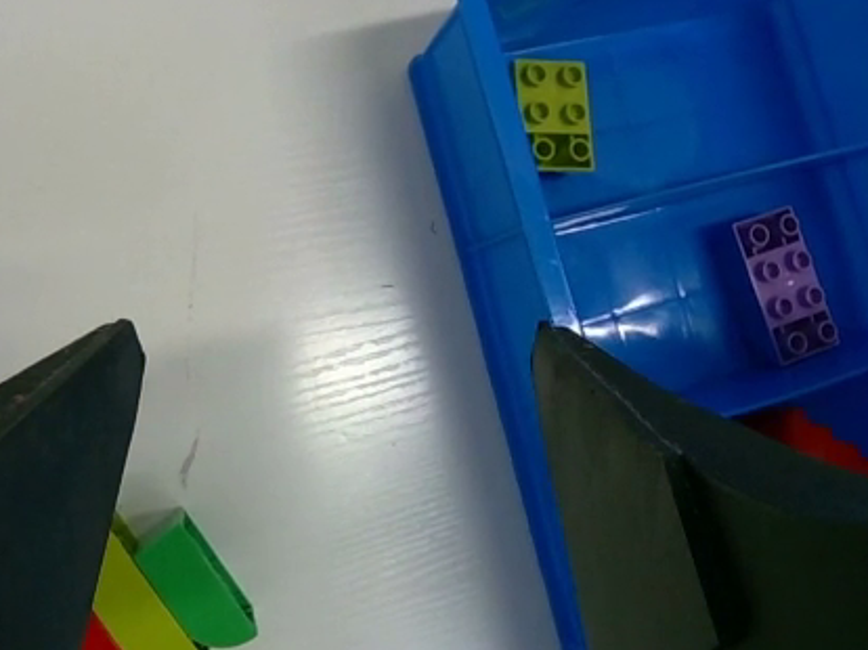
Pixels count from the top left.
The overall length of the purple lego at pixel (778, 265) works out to 0.061 meters.
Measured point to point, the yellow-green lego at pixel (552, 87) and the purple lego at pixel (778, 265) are 0.123 meters apart.
